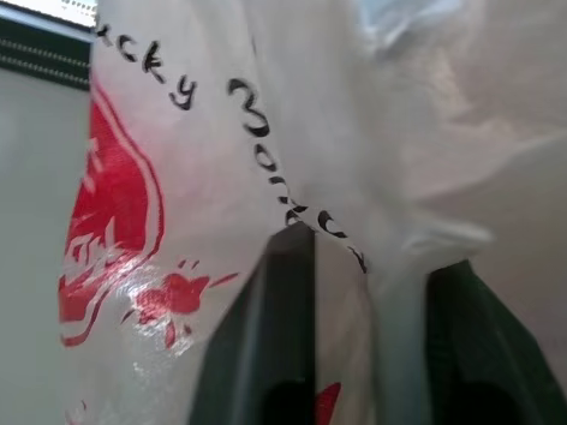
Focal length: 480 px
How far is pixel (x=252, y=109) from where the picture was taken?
Pixel (x=252, y=109) is at a depth of 16.1 centimeters.

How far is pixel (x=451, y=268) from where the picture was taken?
Pixel (x=451, y=268) is at a depth of 7.2 centimeters.

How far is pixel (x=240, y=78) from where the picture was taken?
Pixel (x=240, y=78) is at a depth of 16.3 centimeters.

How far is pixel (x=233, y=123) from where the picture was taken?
Pixel (x=233, y=123) is at a depth of 16.4 centimeters.

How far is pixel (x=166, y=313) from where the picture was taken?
Pixel (x=166, y=313) is at a depth of 15.2 centimeters.

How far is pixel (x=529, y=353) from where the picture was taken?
Pixel (x=529, y=353) is at a depth of 6.5 centimeters.

